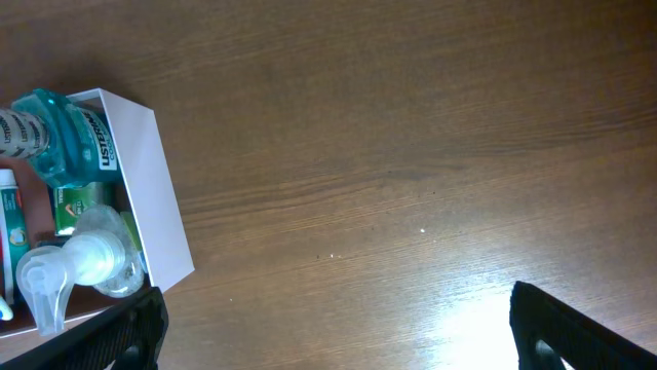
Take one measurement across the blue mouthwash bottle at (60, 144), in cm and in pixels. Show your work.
Real size ≈ 7.4 cm
Edges: (60, 95), (60, 186)
Size in the image = 186 - 95 = 91 px
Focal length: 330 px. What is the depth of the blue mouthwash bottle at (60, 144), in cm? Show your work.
Depth = focal length × real size / size in the image = 330 × 7.4 / 91 = 26.8 cm
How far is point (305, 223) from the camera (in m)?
0.385
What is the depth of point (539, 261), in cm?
39.0
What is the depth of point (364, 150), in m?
0.384
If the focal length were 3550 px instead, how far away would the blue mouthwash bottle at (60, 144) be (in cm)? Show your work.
Depth = focal length × real size / size in the image = 3550 × 7.4 / 91 = 288.7 cm
